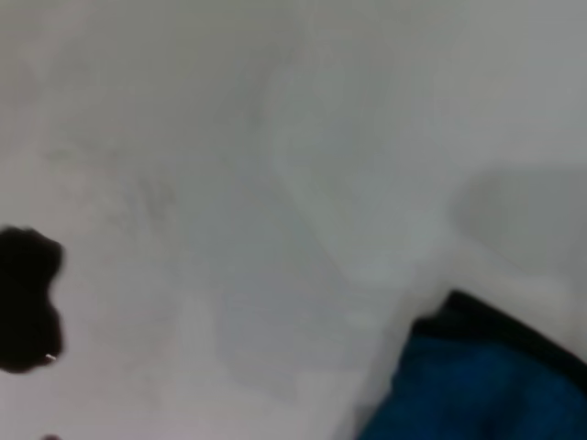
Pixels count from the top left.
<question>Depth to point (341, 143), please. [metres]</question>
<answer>0.251</answer>
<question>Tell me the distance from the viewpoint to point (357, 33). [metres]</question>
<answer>0.260</answer>
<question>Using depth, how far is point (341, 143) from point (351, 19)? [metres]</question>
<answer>0.060</answer>
